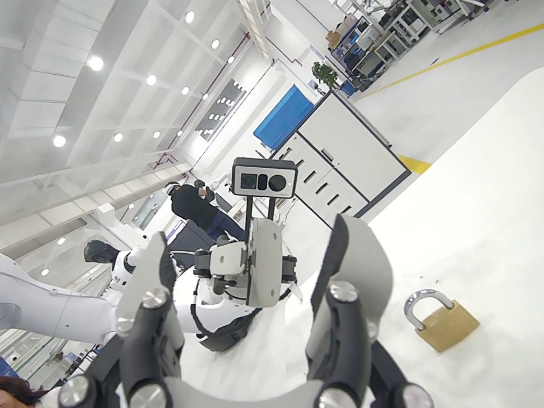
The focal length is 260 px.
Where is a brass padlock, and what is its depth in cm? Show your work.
Location: (450, 323)
Edges: (412, 294), (460, 340)
Span in the image = √((460 − 412)² + (340 − 294)²) = 66 px
Physical span ≈ 5.8 cm
Depth = focal length × physical span / span in the image = 260 × 5.8 / 66 = 22.8 cm
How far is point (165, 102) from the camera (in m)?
5.223
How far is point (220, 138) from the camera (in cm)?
553.8
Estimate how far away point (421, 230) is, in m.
0.361
